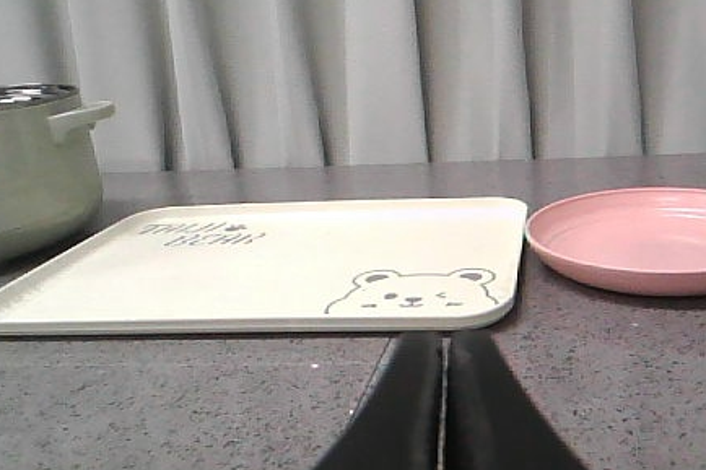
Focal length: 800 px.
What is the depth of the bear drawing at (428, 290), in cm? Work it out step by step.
True size: about 9.9 cm
Edge pixels: (346, 292), (486, 290)
Size in the image = sqrt((486 - 346)^2 + (292 - 290)^2) = 140 px
Distance = focal length * true size / size in the image = 800 * 9.9 / 140 = 56.6 cm
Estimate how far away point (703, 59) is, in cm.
92.6
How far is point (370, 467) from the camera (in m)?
0.080
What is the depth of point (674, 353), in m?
0.458
